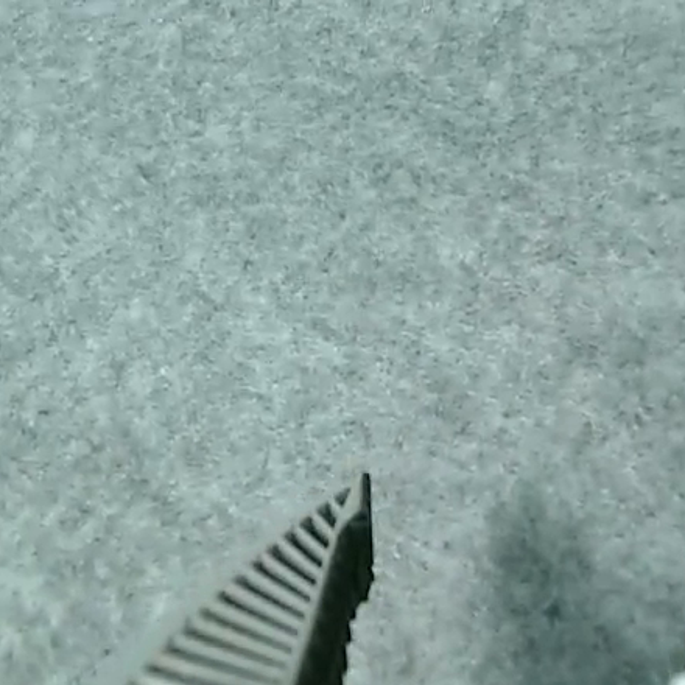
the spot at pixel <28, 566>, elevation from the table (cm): 0.0
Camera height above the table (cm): 15.8
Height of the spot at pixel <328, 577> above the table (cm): 6.3
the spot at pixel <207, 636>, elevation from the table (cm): 7.4
